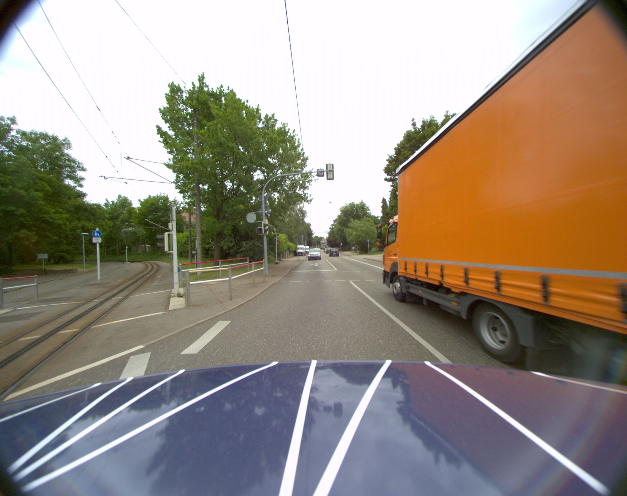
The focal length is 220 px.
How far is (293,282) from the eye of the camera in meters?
10.7

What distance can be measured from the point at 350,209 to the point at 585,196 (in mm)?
76519

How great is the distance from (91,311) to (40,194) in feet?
62.2

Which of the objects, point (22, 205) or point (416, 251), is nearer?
point (416, 251)

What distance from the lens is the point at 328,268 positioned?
56.4 ft

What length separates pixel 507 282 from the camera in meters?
2.50

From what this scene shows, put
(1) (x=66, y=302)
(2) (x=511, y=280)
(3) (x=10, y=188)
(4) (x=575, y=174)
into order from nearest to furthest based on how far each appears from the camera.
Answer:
(4) (x=575, y=174)
(2) (x=511, y=280)
(1) (x=66, y=302)
(3) (x=10, y=188)

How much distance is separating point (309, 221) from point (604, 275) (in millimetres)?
56654

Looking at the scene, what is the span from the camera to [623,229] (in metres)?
1.57

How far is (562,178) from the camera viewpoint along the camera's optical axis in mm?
1946

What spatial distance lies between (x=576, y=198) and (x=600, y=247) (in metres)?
0.44

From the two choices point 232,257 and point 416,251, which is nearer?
point 416,251

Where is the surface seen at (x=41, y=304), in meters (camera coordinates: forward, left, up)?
(7.92, 9.84, -1.94)

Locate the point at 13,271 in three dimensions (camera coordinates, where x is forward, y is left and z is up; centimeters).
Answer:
(1936, 2648, -184)

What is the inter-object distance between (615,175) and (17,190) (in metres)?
27.4

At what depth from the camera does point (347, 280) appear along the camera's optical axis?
10623 mm

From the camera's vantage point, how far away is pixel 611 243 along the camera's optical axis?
1632mm

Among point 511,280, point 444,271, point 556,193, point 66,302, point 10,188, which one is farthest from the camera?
point 10,188

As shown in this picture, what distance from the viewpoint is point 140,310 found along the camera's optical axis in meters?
6.43

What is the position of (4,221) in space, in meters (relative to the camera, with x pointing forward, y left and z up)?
(15.89, 22.40, 2.06)

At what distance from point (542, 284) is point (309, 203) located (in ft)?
51.2

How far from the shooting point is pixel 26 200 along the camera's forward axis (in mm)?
16267

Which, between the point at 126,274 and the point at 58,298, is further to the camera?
the point at 126,274
